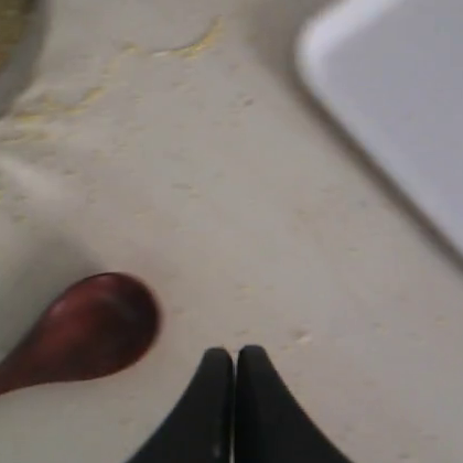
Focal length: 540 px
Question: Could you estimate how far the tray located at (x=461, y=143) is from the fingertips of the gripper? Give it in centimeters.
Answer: 22.8 centimeters.

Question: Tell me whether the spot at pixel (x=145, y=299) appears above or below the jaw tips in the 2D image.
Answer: Above.

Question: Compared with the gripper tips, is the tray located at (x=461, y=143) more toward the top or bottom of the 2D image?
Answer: Top.

